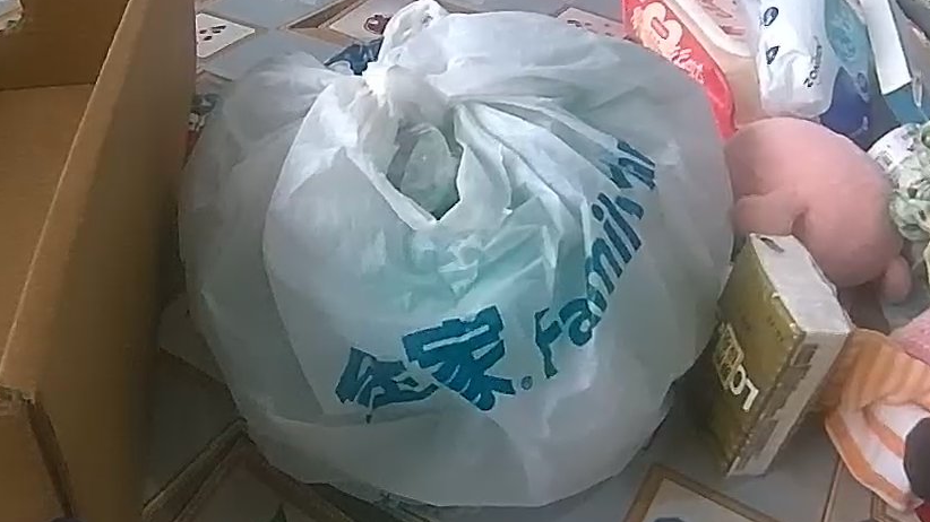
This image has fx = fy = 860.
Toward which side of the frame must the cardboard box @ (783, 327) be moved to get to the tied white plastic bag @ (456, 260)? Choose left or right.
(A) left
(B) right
A
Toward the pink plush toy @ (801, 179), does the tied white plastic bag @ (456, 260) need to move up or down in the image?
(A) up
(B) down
A
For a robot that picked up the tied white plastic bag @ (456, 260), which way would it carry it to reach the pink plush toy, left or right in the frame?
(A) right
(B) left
A
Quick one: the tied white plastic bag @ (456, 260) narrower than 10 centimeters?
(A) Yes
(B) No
B
